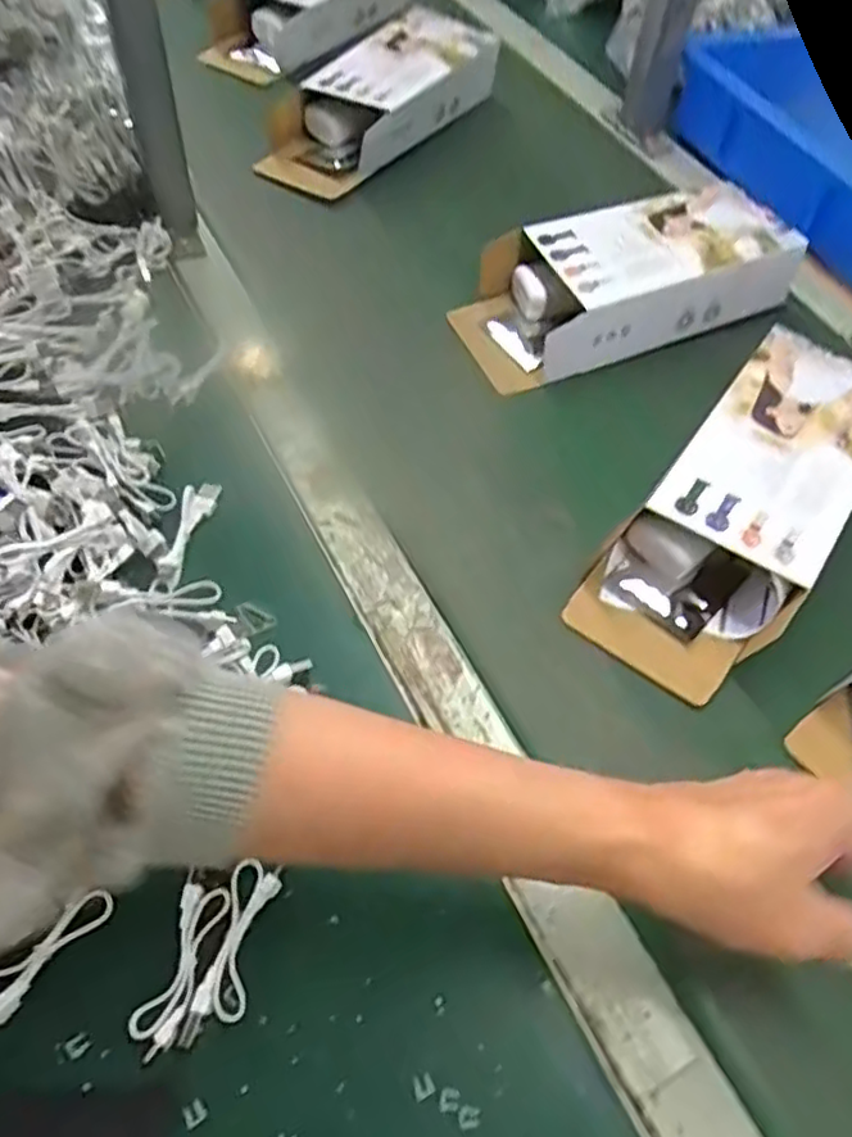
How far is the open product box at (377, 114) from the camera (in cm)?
71.8
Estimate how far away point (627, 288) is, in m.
0.559
